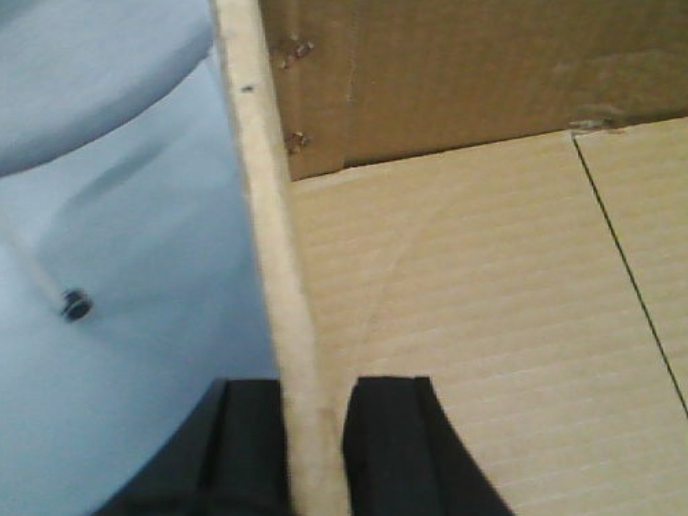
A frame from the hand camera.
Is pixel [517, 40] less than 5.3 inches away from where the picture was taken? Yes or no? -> no
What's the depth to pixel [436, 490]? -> Its depth is about 3.4 inches.
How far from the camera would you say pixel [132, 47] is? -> Around 35.9 inches.
